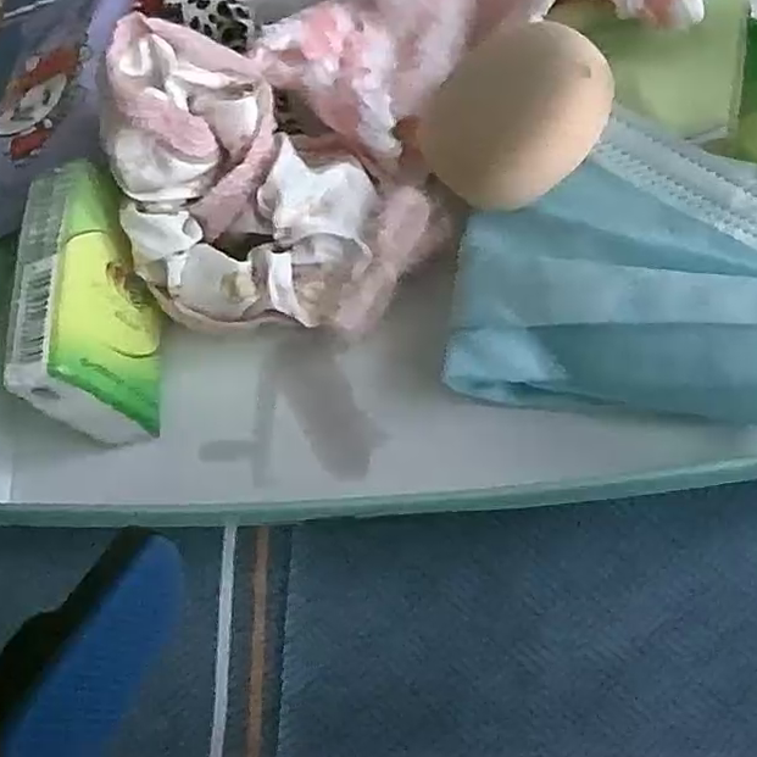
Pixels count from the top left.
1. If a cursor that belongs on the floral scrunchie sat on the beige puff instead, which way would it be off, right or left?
right
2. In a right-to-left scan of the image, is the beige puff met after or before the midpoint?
before
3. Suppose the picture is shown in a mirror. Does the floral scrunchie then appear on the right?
yes
